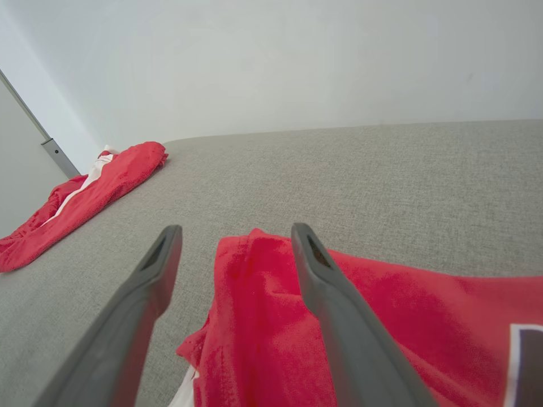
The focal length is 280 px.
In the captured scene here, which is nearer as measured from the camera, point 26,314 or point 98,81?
point 26,314

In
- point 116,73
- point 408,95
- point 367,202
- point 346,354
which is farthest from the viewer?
point 116,73

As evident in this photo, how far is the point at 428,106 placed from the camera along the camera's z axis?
46.0cm

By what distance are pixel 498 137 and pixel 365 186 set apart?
0.125 m

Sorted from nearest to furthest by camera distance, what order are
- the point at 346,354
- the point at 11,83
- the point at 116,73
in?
the point at 346,354 → the point at 116,73 → the point at 11,83

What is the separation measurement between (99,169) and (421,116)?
21.28 inches

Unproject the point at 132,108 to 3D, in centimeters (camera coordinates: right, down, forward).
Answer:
(-41.2, -28.3, 80.0)

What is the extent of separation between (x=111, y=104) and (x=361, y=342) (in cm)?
99.3

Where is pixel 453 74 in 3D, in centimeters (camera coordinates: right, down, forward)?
(25.8, -18.3, 42.2)

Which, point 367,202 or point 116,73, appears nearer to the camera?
point 367,202

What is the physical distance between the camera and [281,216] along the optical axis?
0.237 m

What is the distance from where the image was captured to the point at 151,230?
28.2 centimetres

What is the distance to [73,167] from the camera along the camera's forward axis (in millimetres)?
979

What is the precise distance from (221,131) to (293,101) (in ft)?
0.698

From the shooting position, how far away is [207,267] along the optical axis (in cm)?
21.6

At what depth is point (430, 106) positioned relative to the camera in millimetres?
459

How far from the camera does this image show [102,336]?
0.059m

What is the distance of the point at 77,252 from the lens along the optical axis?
300mm

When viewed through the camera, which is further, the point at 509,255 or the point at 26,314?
the point at 26,314

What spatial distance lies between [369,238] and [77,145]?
1178 millimetres

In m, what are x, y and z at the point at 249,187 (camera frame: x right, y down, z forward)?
(-0.023, -0.017, 0.291)

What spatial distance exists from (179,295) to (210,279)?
2.7 cm

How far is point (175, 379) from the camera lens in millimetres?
156
